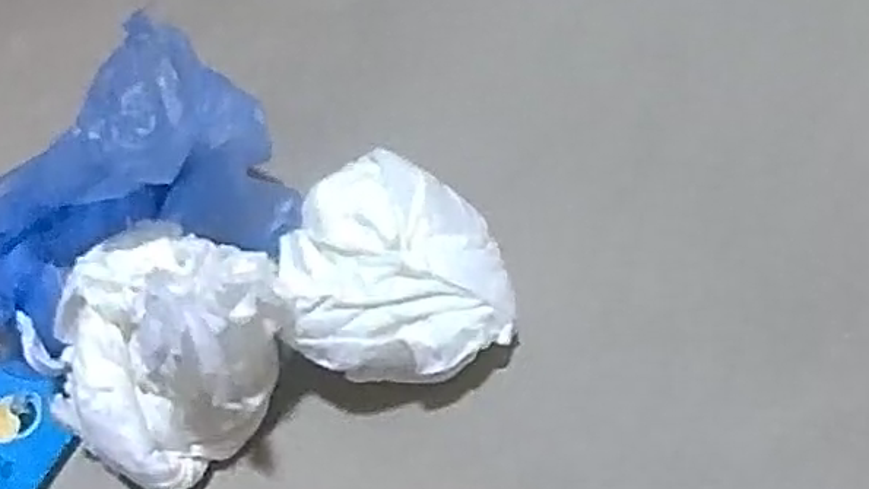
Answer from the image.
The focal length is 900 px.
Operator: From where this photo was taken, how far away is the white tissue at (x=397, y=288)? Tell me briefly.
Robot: The white tissue at (x=397, y=288) sits about 181 mm away.
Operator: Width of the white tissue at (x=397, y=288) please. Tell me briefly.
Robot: I'd say 50 mm.
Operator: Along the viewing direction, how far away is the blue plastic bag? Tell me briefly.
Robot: It's 186 mm away.
